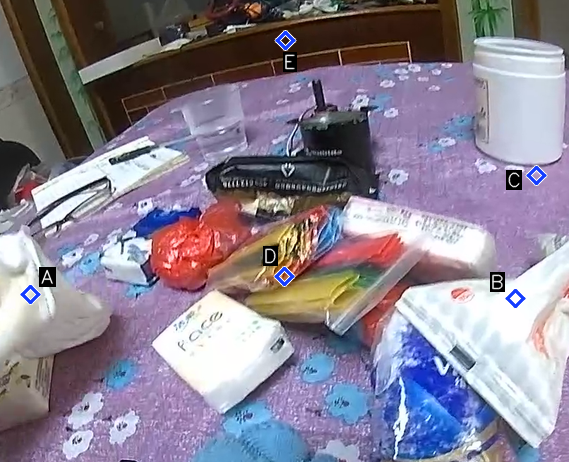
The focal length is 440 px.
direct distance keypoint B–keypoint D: 104 millimetres
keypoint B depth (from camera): 142 millimetres
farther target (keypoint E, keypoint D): keypoint E
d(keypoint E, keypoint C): 1068 millimetres
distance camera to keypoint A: 175 millimetres
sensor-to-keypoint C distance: 325 millimetres
